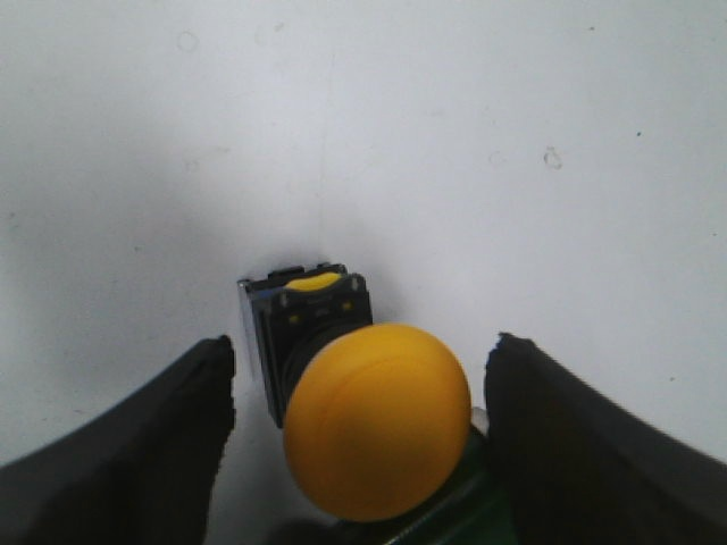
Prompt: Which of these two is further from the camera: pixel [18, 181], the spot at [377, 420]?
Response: Pixel [18, 181].

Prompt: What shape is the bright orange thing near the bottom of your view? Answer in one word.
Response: Round

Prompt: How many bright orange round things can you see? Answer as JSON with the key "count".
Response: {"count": 1}

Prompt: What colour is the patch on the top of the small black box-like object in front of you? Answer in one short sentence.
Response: The patch is yellow.

